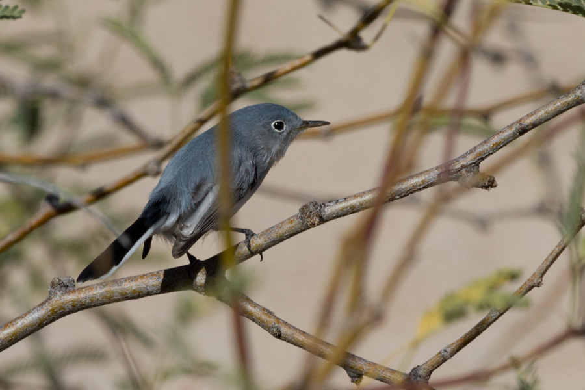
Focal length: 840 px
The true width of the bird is 1.6 inches.
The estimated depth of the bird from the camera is 10.9 inches.
